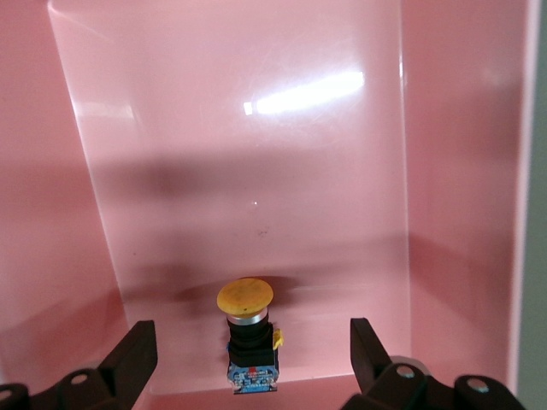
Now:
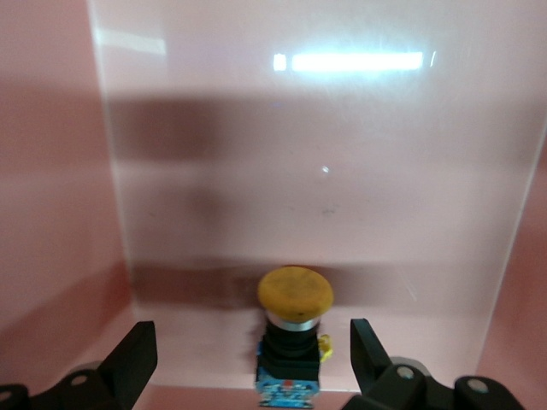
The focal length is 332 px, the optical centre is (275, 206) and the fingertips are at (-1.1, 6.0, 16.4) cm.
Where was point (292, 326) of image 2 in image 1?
[245, 322]
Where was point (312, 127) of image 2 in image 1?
[239, 174]
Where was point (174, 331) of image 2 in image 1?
[163, 345]
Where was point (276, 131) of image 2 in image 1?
[215, 180]
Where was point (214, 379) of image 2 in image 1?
[202, 383]
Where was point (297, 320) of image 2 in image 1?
[246, 315]
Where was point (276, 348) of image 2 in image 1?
[237, 342]
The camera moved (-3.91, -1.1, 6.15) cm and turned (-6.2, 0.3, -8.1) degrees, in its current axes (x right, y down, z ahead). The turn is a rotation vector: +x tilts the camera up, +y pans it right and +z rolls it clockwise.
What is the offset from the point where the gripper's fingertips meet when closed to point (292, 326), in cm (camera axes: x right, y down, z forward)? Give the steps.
In image 1: (245, 322)
Lens distortion: small
With the camera's turn undone = (245, 322) rotated by (6.2, -0.3, 8.1) degrees = (231, 278)
Disparity in x = 231 - 292 = -61 px
Pixels from centre = 231 - 275 = -44 px
Depth = (focal length * move right - pixels from centre * move ahead) / disparity = (332 * (-3.91) - (-44) * 6.15) / (-61) = (-1298.12 - (-270.6)) / (-61) = -1027.52 / (-61) = 16.8 cm
Right of the camera = (x - centre x) * depth / focal length = (292 - 275) * 16.8 / 332 = 0.9 cm
Down from the camera = (y - centre y) * depth / focal length = (326 - 206) * 16.8 / 332 = 6.1 cm
From the fingertips = (right, down, depth) - fingertips = (0.9, 6.1, 16.8) - (-1.1, 6.0, 16.4) = (2.0, 0.1, 0.4) cm
If I closed now, would that point be between the fingertips? yes
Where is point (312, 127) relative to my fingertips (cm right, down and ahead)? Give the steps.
In image 1: (239, 174)
Lens distortion: small
With the camera's turn undone = (239, 174) rotated by (6.2, -0.3, 8.1) degrees = (244, 132)
Disparity in x = 244 - 312 = -68 px
Pixels from centre = 244 - 275 = -31 px
Depth = (focal length * move right - pixels from centre * move ahead) / disparity = (332 * (-3.91) - (-31) * 6.15) / (-68) = (-1298.12 - (-190.65)) / (-68) = -1107.47 / (-68) = 16.3 cm
Right of the camera = (x - centre x) * depth / focal length = (312 - 275) * 16.3 / 332 = 1.8 cm
Down from the camera = (y - centre y) * depth / focal length = (127 - 206) * 16.3 / 332 = -3.9 cm
From the fingertips = (right, down, depth) - fingertips = (1.8, -3.9, 16.3) - (-1.1, 6.0, 16.4) = (2.9, -9.9, -0.1) cm
If I closed now, would that point be between the fingertips? no
